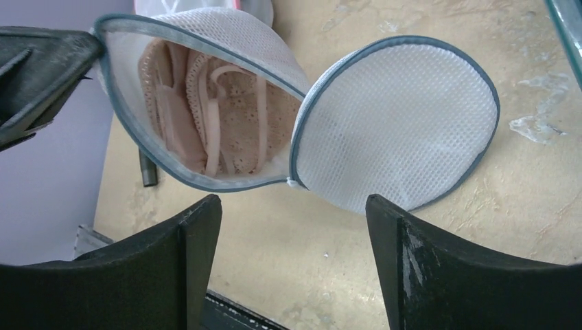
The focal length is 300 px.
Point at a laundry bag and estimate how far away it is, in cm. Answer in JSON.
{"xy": [382, 130], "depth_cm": 23.7}
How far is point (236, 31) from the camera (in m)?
0.216
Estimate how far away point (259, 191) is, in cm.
39.8
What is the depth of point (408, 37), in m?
0.198
